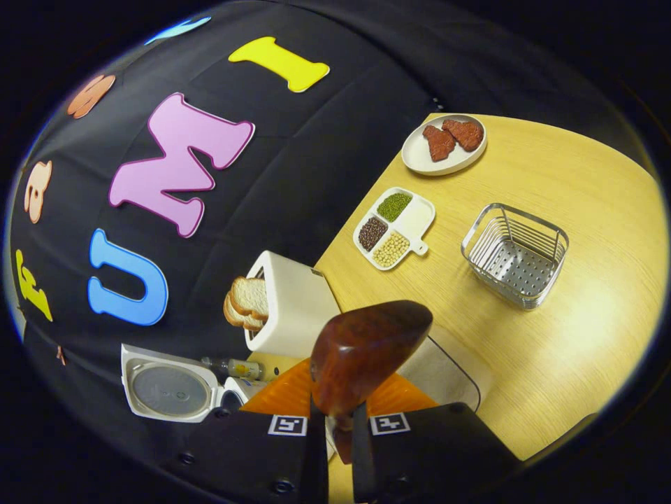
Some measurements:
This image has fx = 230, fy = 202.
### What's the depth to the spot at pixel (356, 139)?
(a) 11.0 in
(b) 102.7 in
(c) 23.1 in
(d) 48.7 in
c

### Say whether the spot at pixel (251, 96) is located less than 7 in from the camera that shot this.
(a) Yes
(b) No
b

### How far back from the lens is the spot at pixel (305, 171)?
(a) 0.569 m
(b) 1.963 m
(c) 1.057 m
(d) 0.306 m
a

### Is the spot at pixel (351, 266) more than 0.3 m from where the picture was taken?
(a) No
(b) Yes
b

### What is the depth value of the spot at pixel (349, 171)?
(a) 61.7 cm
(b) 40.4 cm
a

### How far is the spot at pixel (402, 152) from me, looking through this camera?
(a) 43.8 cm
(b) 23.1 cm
a

